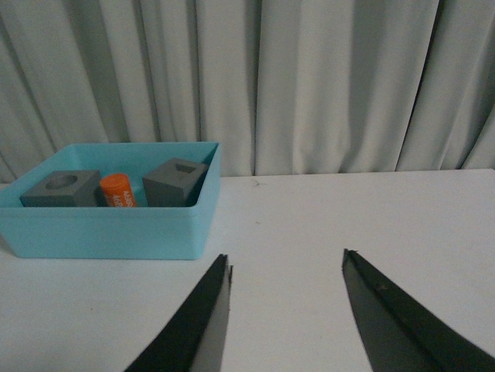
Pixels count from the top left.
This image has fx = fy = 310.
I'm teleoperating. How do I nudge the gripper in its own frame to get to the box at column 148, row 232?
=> 6.0 in left, 8.1 in down, 10.8 in forward.
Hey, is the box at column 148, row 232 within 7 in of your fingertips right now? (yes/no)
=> No.
